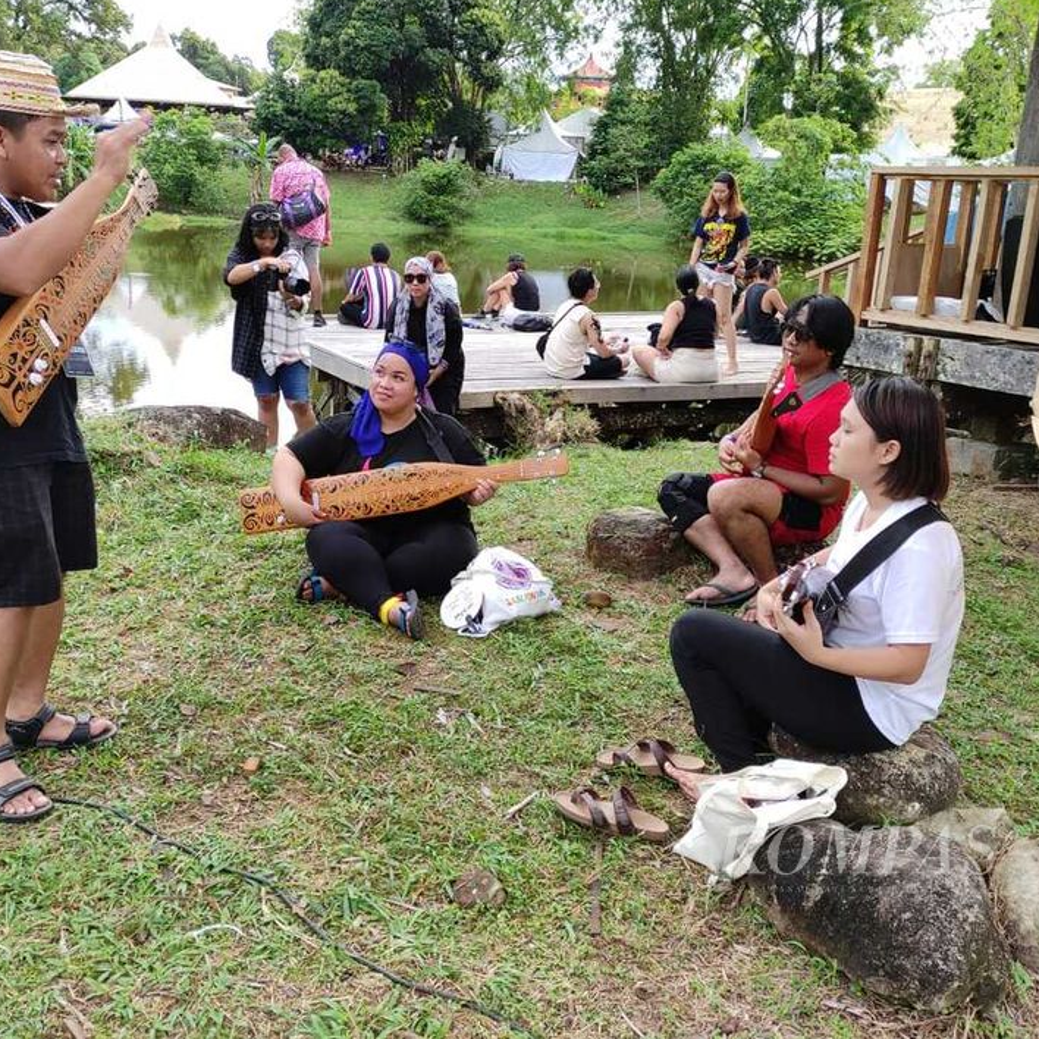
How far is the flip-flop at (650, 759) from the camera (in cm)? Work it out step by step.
Edge pixels: (599, 751), (706, 768)
True span ≈ 32.4 cm
Apparent span = sqrt((706 - 599)^2 + (768 - 751)^2) = 108 px
Focal length ≈ 1010 px
Distance = focal length * true span / apparent span = 1010 * 32.4 / 108 = 303.0 cm
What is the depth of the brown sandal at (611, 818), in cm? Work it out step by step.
Edge pixels: (553, 803), (666, 822)
True span ≈ 31.0 cm
Apparent span = sqrt((666 - 553)^2 + (822 - 803)^2) = 115 px
Distance = focal length * true span / apparent span = 1010 * 31.0 / 115 = 272.3 cm
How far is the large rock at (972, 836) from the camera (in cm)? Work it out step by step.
Edge pixels: (919, 820), (991, 870)
True span ≈ 22.6 cm
Apparent span = sqrt((991 - 919)^2 + (870 - 820)^2) = 88 px
Distance = focal length * true span / apparent span = 1010 * 22.6 / 88 = 259.4 cm
